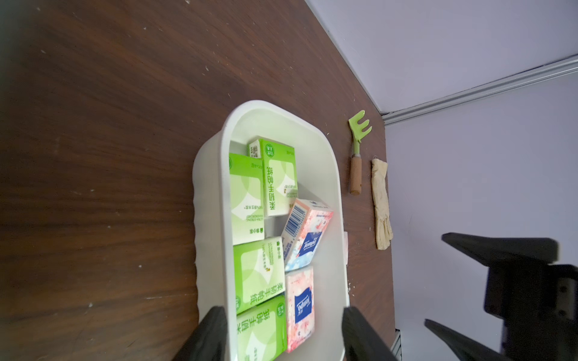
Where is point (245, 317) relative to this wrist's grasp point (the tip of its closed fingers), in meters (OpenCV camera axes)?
(-0.036, 0.045, 0.071)

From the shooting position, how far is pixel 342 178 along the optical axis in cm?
42.5

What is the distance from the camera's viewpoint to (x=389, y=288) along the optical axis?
25.57 inches

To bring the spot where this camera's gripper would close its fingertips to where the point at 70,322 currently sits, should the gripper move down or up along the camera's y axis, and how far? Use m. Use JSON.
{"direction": "down", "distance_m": 0.018}

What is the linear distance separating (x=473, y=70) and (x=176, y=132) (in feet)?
2.495

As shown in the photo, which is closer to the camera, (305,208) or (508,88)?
(305,208)

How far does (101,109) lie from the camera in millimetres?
134

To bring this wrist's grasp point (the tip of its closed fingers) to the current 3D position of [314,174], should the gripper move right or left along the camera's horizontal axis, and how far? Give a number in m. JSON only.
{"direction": "right", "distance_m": 0.033}

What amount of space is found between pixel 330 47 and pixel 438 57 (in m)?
0.297

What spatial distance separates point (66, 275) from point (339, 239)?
0.234m

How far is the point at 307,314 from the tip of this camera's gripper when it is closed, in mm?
161

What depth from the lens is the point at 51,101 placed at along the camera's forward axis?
117 millimetres

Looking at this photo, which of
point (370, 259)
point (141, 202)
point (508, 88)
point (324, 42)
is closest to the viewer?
point (141, 202)

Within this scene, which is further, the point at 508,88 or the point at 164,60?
the point at 508,88

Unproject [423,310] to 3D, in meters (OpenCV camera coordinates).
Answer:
(0.429, 0.349, 0.646)

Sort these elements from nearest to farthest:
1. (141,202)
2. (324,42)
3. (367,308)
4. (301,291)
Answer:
(141,202) < (301,291) < (324,42) < (367,308)

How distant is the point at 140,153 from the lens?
14.8cm

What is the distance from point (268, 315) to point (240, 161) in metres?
0.132

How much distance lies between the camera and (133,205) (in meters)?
0.142

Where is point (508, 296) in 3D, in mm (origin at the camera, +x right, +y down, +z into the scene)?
(227, 99, 208)

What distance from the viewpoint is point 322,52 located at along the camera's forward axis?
40.1 centimetres

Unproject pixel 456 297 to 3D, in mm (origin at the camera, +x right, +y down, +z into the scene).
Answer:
(505, 296, 609)

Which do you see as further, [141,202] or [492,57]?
[492,57]

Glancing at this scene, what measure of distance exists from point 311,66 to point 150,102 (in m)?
0.292

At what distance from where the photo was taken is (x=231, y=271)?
0.124 metres

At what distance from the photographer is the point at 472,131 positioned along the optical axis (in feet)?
2.108

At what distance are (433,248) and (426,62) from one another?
516mm
